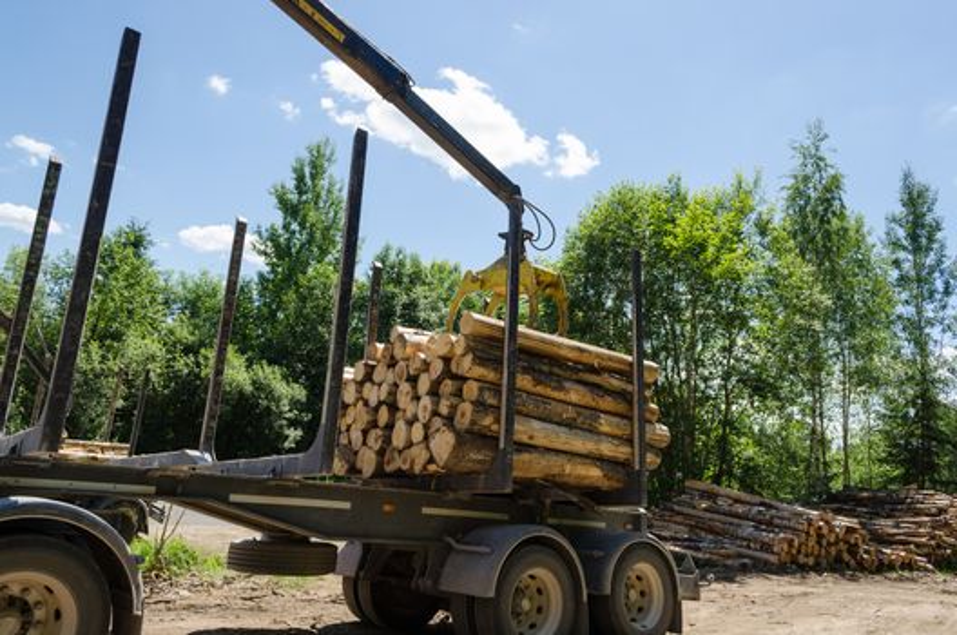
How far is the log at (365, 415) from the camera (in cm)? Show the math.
Endpoints: (362, 402), (362, 429)
True size ≈ 26.6 cm
Apparent size = 429 − 402 = 27 px
Focal length ≈ 810 px
Depth = focal length × true size / apparent size = 810 × 26.6 / 27 = 798.0 cm
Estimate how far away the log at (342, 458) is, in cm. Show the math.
Endpoints: (343, 445), (343, 475)
True size ≈ 29.8 cm
Apparent size = 475 − 445 = 30 px
Depth = focal length × true size / apparent size = 810 × 29.8 / 30 = 804.6 cm
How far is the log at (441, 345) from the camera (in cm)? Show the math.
Endpoints: (426, 345), (454, 345)
True size ≈ 25.0 cm
Apparent size = 454 − 426 = 28 px
Depth = focal length × true size / apparent size = 810 × 25.0 / 28 = 723.2 cm
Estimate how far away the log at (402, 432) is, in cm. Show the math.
Endpoints: (401, 419), (400, 450)
True size ≈ 27.7 cm
Apparent size = √((401 − 400)² + (450 − 419)²) = 31 px
Depth = focal length × true size / apparent size = 810 × 27.7 / 31 = 723.8 cm
